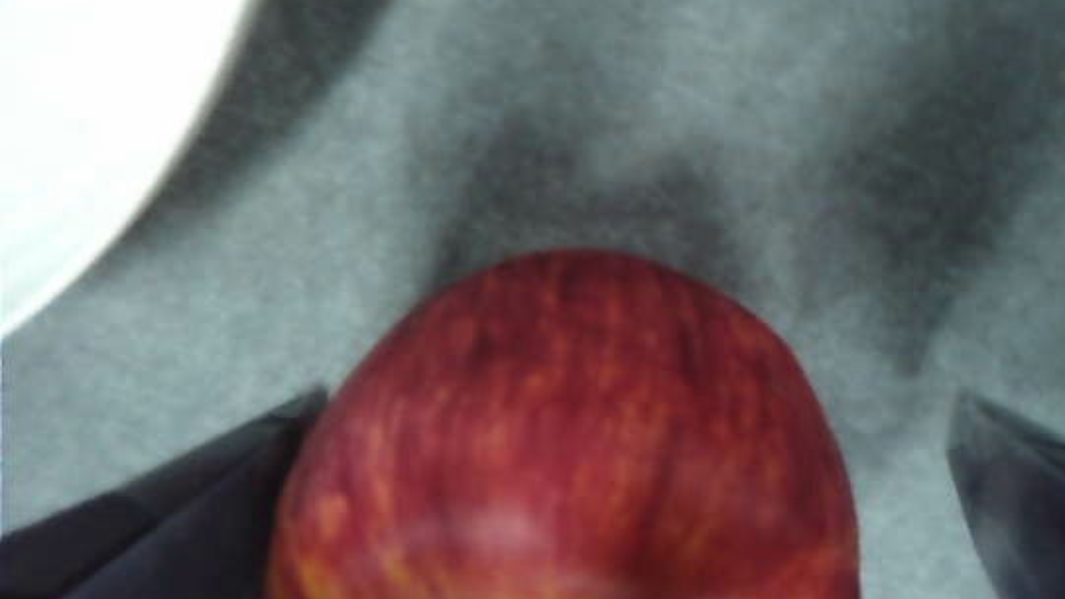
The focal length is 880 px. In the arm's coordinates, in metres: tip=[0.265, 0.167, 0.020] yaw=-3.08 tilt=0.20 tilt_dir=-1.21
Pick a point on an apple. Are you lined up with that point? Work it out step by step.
Apple: at (569, 481)
Where the gripper would land: (644, 413)
Offset right in the picture ≈ -0.004 m
Offset up in the picture ≈ 0.012 m, ignoring height (the point only appears below the landing spot because of the viewpoint)
Picture right, in the arm's axes = (cos(yaw), sin(yaw)) = (cos(-3.08), sin(-3.08)) = (-0.998, -0.062)
Picture up, in the arm's axes = (-sin(yaw), cos(yaw)) = (0.062, -0.998)
Move = offset right · picture right + offset up · picture up = -0.004 · (-0.998, -0.062) + 0.012 · (0.062, -0.998) = (0.005, -0.012) m
Target = tip + move = (0.265, 0.167) + (0.005, -0.012) = (0.270, 0.155) m
Length of the move = √(0.005² + (-0.012)²) = 0.013 m
Lined up (within 0.02 m)? 0.013 < 0.02, so yes
